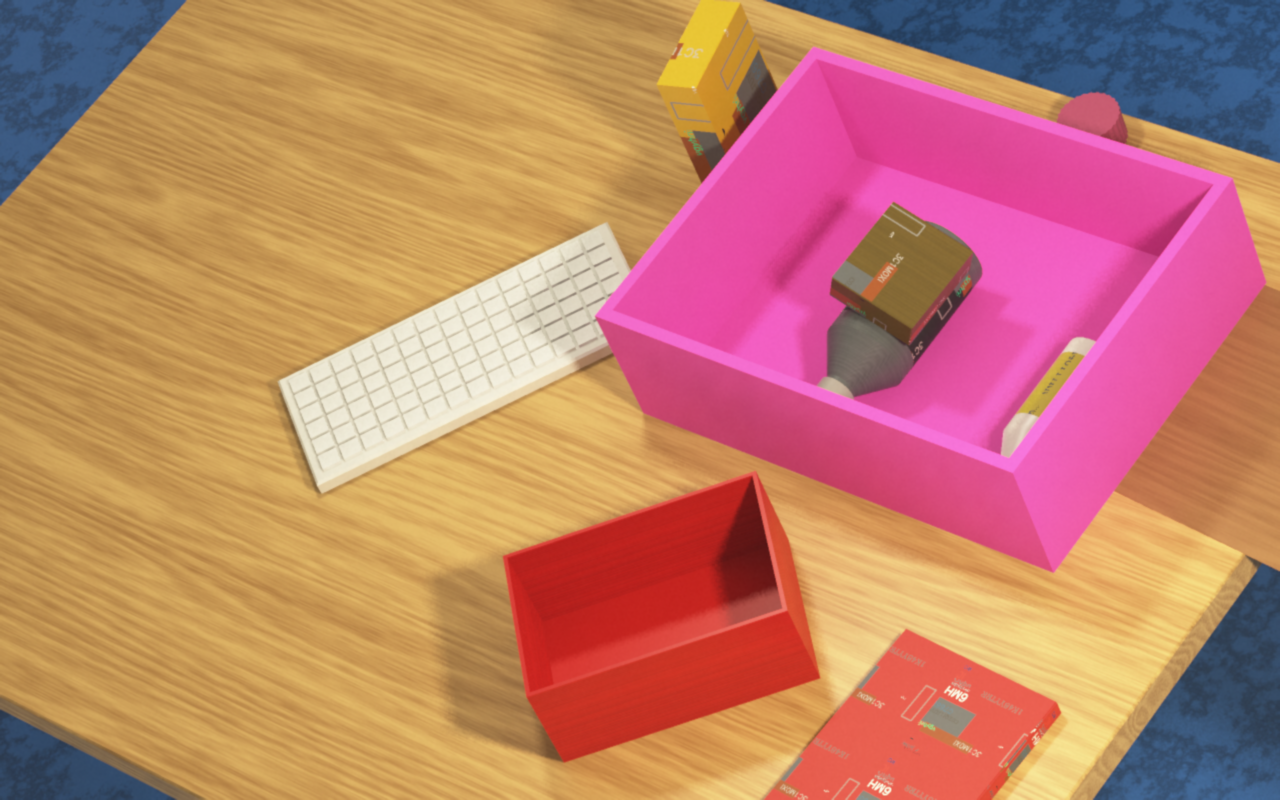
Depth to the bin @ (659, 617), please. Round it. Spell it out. three hundred twenty-six centimetres
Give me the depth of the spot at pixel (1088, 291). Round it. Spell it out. three hundred thirty-three centimetres
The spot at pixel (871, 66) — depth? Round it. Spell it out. three hundred forty centimetres
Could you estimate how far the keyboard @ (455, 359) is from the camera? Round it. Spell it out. three hundred forty-nine centimetres
